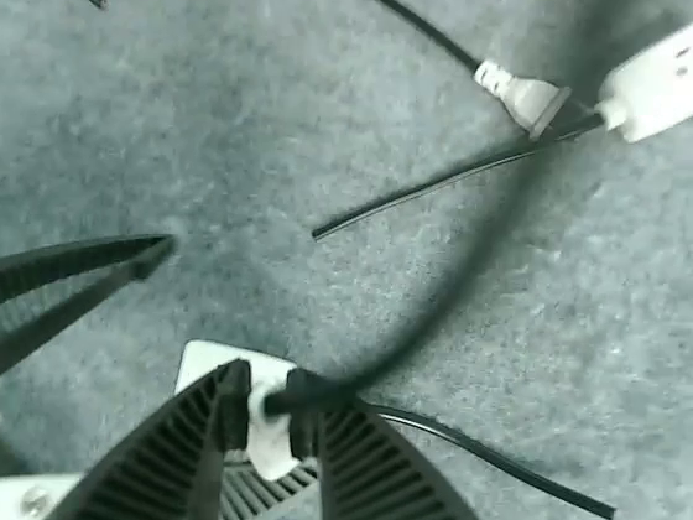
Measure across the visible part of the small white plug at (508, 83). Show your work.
True size ≈ 3.9 cm
Edges: (482, 64), (553, 116)
Size in the image = √((553 - 482)² + (116 - 64)²) = 88 px
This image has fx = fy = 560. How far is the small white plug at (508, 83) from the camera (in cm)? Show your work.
Distance from the camera = focal length · true size / size in the image = 560 · 3.9 / 88 = 24.8 cm
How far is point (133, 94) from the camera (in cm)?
28.0
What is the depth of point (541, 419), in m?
0.230
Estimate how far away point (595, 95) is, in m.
0.244
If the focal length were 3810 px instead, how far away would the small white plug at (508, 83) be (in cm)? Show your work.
Distance from the camera = focal length · true size / size in the image = 3810 · 3.9 / 88 = 168.9 cm
